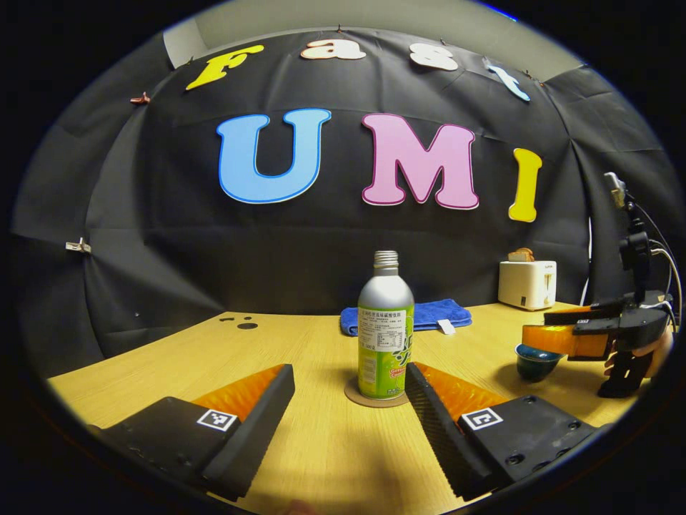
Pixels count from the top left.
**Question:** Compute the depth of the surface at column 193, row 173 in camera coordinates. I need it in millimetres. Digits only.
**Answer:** 515

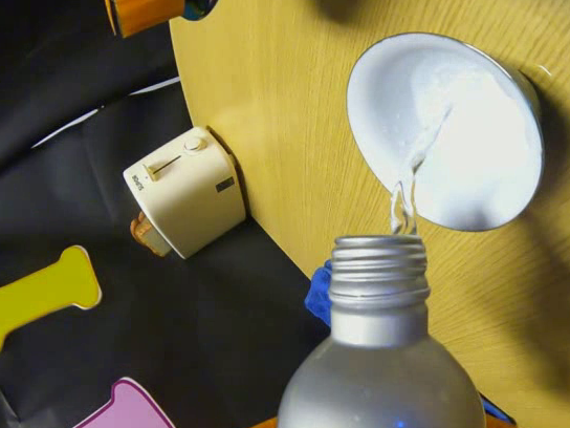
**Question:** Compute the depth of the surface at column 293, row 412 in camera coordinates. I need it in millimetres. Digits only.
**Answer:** 78

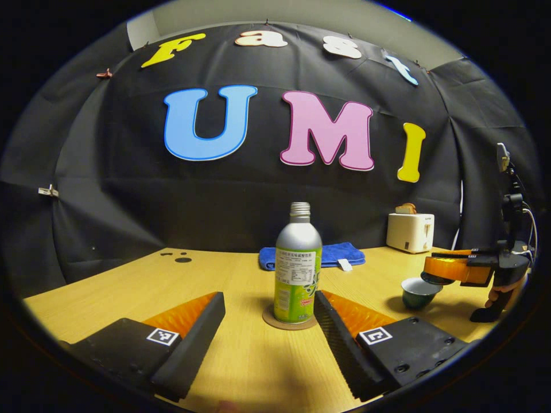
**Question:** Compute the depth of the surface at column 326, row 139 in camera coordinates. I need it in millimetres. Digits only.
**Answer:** 497

